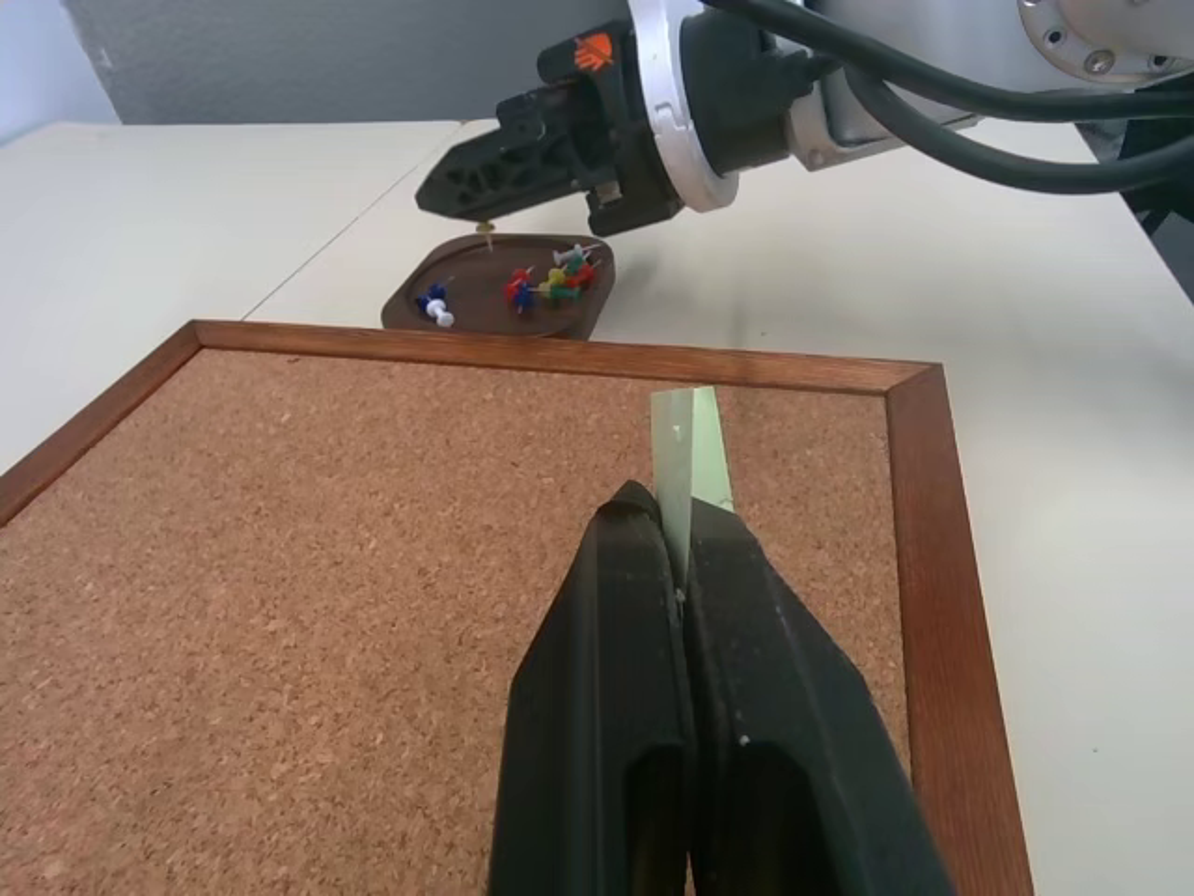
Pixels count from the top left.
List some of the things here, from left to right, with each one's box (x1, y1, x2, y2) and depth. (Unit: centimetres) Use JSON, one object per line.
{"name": "cork board", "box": [0, 349, 920, 892], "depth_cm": 18.1}
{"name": "brown wooden tray", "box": [381, 233, 616, 340], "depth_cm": 32.6}

